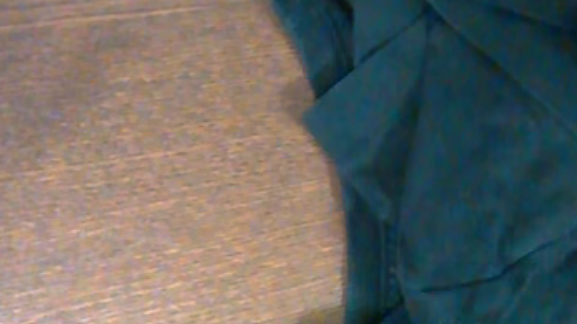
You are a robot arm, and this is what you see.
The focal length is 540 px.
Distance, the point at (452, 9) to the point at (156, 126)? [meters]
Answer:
about 0.121 meters
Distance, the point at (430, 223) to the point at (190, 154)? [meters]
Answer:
about 0.094 meters
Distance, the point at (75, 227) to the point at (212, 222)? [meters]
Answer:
about 0.050 meters
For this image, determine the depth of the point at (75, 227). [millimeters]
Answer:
about 209 millimeters
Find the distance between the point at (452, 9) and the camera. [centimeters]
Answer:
about 19.9 centimeters
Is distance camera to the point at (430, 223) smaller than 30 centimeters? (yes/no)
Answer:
yes
